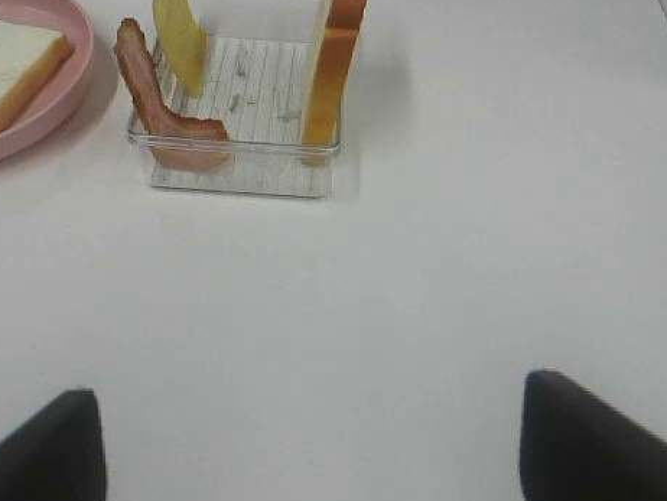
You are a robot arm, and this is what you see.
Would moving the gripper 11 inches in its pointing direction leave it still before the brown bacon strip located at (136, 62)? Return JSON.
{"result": true}
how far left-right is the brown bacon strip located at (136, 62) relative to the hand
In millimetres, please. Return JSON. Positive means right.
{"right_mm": -93}
